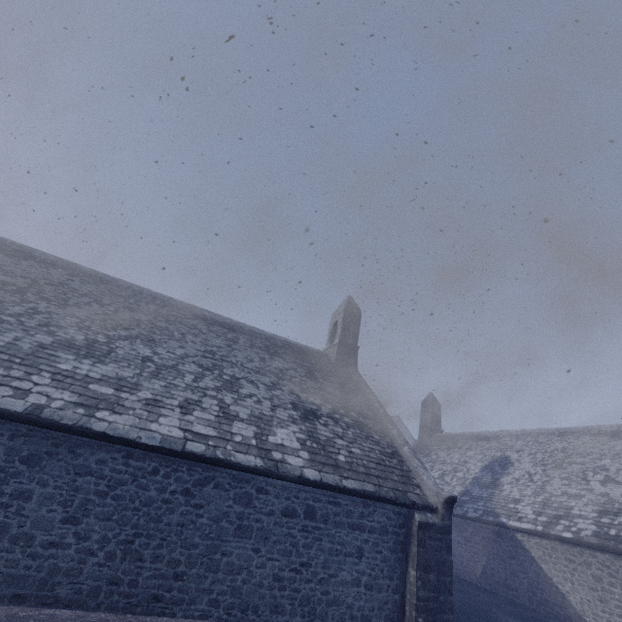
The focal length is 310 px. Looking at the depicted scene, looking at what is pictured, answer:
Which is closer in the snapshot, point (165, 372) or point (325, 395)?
point (165, 372)

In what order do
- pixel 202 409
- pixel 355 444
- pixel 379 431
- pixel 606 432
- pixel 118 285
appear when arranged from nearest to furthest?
pixel 202 409 → pixel 355 444 → pixel 379 431 → pixel 118 285 → pixel 606 432

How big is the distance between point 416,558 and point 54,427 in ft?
30.1

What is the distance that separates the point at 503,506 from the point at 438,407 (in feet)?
49.4

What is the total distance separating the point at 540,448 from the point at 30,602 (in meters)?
24.4

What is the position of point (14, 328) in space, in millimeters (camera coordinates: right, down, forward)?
(-7891, 452, 8266)

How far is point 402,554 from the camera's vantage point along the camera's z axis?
331 inches

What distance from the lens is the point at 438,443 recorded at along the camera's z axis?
90.0ft

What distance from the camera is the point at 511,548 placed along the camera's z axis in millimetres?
14891

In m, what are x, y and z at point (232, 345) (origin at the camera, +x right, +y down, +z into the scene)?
(-3.26, 1.44, 12.96)

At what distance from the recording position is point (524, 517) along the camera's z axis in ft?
49.8

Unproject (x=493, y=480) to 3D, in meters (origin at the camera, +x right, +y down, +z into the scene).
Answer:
(11.11, 10.34, 18.95)

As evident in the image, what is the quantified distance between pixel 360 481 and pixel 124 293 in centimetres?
1181

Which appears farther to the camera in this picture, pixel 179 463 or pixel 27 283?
pixel 27 283

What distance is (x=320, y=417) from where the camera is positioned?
10.9 meters

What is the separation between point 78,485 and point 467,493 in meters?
20.7

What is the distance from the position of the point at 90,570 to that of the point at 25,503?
176cm

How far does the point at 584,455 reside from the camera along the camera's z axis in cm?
1720

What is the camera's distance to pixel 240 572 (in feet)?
22.3

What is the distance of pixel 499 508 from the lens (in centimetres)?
1655

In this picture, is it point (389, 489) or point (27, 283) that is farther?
point (27, 283)

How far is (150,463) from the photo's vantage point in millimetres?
6871

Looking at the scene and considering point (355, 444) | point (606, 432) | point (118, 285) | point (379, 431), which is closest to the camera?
point (355, 444)
